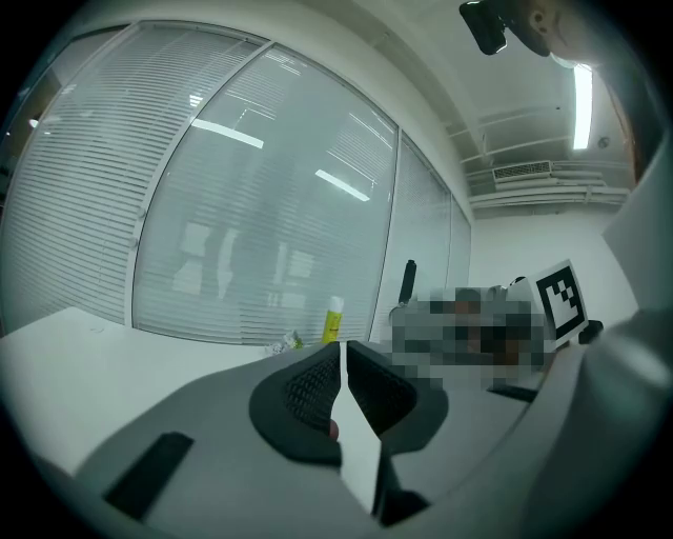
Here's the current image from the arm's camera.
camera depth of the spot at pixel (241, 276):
50.6 cm
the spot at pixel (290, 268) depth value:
60.7 cm
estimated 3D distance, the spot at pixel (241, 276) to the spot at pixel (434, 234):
148.0 cm
